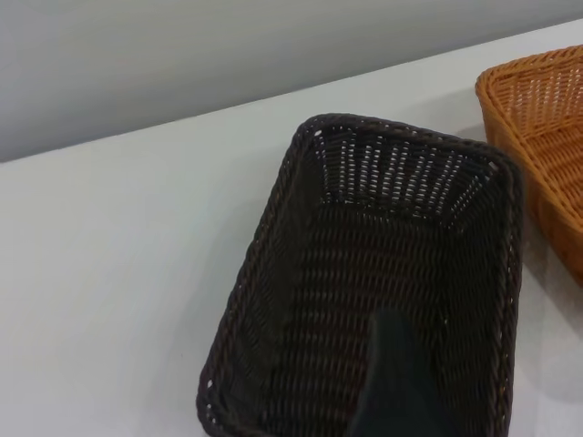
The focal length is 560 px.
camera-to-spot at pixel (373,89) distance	0.69 meters
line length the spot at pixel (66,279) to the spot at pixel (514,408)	0.42 meters
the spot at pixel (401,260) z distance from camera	0.53 meters
